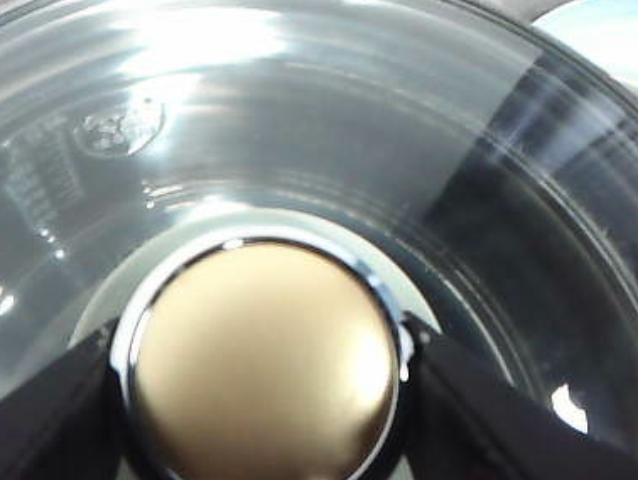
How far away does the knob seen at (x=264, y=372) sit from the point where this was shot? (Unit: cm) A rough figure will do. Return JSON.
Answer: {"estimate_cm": 11}
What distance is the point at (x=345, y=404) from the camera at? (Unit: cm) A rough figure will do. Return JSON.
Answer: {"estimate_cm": 11}
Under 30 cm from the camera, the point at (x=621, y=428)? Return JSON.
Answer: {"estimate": true}
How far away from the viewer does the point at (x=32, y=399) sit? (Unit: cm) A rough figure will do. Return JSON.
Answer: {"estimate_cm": 10}
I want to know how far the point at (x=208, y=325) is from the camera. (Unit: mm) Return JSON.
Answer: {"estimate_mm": 109}
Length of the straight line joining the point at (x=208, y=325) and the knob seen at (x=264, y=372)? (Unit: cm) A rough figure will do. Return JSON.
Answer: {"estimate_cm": 1}
